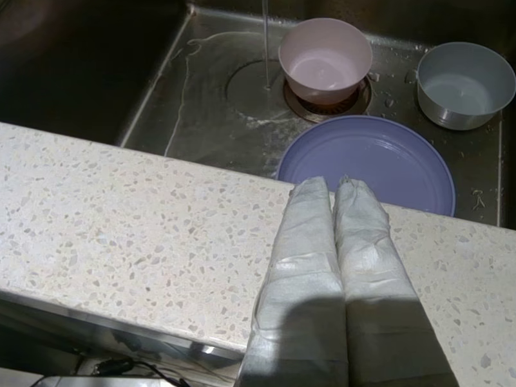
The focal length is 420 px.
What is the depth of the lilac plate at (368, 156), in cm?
49.4
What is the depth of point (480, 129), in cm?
55.4
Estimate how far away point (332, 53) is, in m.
0.58
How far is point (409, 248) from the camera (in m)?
0.22
